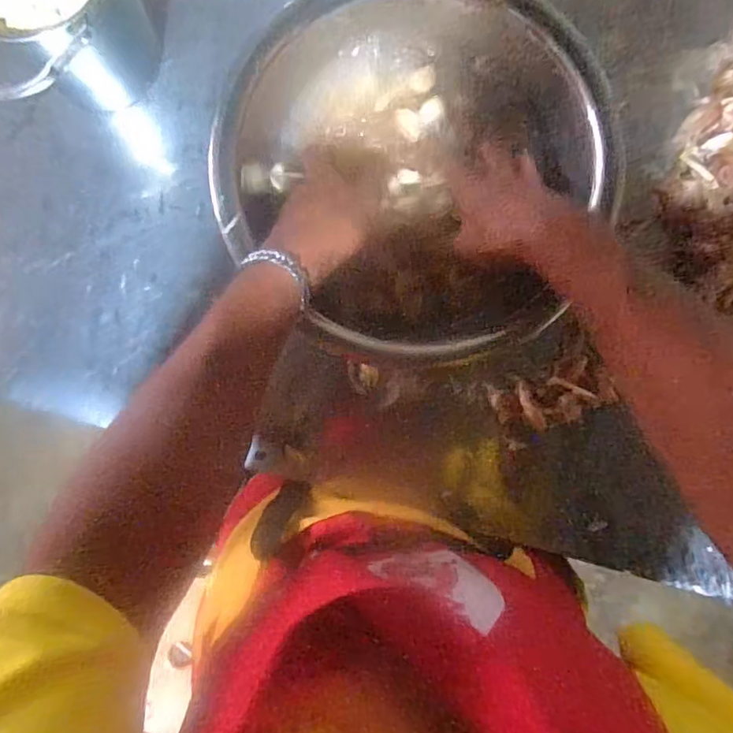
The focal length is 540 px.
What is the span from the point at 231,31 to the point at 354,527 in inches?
17.86

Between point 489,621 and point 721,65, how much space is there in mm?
525

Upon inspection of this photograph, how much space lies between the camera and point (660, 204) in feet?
1.669

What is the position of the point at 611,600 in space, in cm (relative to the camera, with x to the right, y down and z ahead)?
(57.2, 55.4, 130.2)

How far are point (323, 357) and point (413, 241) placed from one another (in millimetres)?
130

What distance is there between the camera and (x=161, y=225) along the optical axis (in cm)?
49.2

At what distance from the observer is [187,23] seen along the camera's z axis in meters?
0.485

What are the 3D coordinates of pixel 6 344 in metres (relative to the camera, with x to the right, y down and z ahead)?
(-0.330, -0.020, 0.475)

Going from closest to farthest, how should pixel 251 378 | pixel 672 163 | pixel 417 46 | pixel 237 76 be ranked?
pixel 251 378 → pixel 237 76 → pixel 417 46 → pixel 672 163

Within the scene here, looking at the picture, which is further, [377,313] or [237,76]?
[377,313]

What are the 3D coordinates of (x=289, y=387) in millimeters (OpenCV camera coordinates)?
(-72, 19, 494)

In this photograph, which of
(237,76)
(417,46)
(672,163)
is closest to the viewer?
(237,76)

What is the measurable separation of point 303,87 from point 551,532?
443mm

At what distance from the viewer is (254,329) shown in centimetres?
32.0

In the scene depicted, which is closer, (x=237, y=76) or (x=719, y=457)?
(x=237, y=76)

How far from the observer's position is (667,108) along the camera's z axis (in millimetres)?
507

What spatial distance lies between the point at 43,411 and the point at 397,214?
36.8 centimetres

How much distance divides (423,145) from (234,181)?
6.63 inches

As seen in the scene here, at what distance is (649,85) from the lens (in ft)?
1.651

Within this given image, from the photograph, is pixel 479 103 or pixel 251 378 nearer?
pixel 251 378

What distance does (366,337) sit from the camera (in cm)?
47.6

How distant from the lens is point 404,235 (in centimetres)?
45.4

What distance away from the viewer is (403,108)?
469 mm
